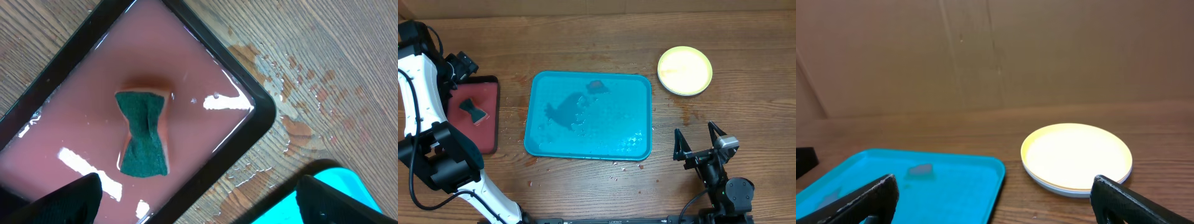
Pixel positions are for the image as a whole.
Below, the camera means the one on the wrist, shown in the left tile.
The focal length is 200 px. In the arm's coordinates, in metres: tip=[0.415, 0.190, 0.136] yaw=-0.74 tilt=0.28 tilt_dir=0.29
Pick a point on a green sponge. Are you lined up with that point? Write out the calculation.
Green sponge: pixel (144, 134)
Where the gripper would land: (181, 117)
Error right in the picture ≈ -0.037 m
Error up in the picture ≈ -0.011 m
Picture right, in the arm's axes = (cos(yaw), sin(yaw)) = (cos(-0.74), sin(-0.74)) = (0.738, -0.674)
Picture up, in the arm's axes = (-sin(yaw), cos(yaw)) = (0.674, 0.738)
Move = error right · picture right + error up · picture up = -0.037 · (0.738, -0.674) + (-0.011) · (0.674, 0.738) = (-0.035, 0.017) m
New position = tip + move = (0.415, 0.190) + (-0.035, 0.017) = (0.380, 0.207) m
Length of the move = √((-0.035)² + 0.017²) = 0.039 m
Lined up (within 0.02 m)? 0.039 ≥ 0.02, so no
